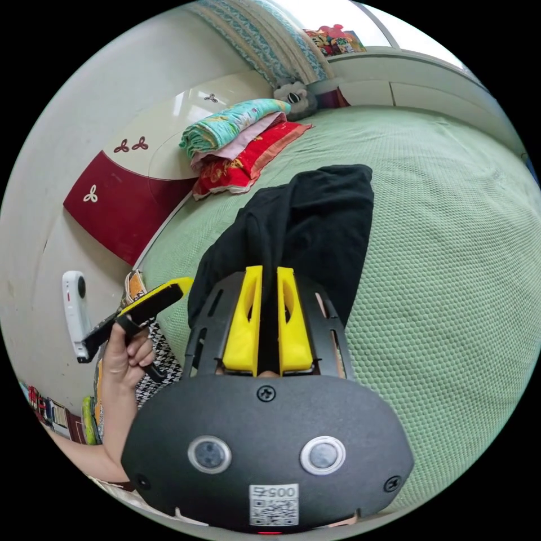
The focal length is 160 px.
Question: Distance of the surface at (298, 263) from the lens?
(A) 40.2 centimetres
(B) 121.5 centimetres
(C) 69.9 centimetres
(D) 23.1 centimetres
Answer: (D) 23.1 centimetres

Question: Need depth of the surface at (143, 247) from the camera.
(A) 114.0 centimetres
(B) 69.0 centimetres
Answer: (B) 69.0 centimetres

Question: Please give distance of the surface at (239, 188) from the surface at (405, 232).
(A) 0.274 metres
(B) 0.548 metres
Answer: (B) 0.548 metres

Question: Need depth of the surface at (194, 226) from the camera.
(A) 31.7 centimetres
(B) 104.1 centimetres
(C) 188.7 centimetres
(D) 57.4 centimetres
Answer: (D) 57.4 centimetres

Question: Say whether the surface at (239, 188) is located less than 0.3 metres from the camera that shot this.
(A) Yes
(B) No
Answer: (B) No

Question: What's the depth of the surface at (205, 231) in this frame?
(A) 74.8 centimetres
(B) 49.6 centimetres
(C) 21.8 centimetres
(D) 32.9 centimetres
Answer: (B) 49.6 centimetres

